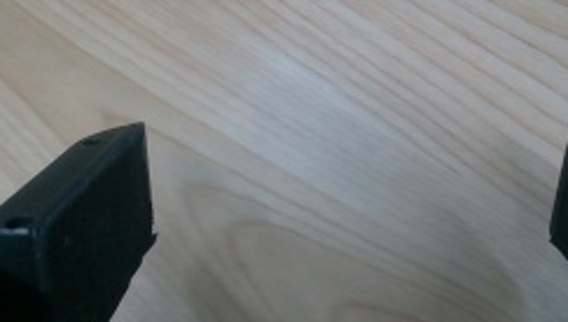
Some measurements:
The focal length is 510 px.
- the camera and pixel (347, 36) more than 2.5 in apart? (Y/N)
- Y
- Pixel (232, 24) is it farther from camera than pixel (340, 253)? (Y/N)
- Y
- What's the distance to pixel (188, 318) from the camera position (inches)?
- 4.4 in
- Depth estimate for pixel (5, 127), please. I need it in inches.
- 5.3 in
- Hey, which is nearer the camera, pixel (188, 54) or pixel (515, 271)?
- Pixel (515, 271)
